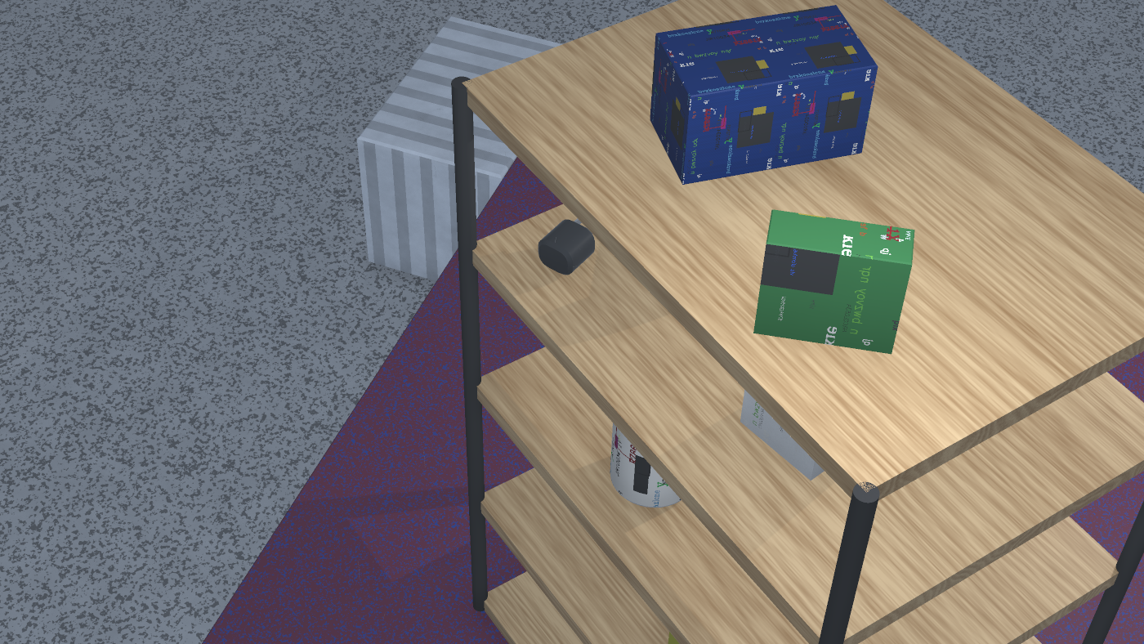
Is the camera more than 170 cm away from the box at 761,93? No.
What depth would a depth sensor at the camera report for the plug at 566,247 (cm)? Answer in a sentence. Seen from the camera, the plug at 566,247 lies at a depth of 119.6 cm.
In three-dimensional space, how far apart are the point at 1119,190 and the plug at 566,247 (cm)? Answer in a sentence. Measured in 3D, the distance from the point at 1119,190 to the plug at 566,247 is 38.2 cm.
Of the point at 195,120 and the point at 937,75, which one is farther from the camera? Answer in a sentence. From the camera's viewpoint, the farther of the point at 937,75 and the point at 195,120 is the point at 195,120.
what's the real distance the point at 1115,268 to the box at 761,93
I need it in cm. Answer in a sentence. The direct distance between the point at 1115,268 and the box at 761,93 works out to 24.2 cm.
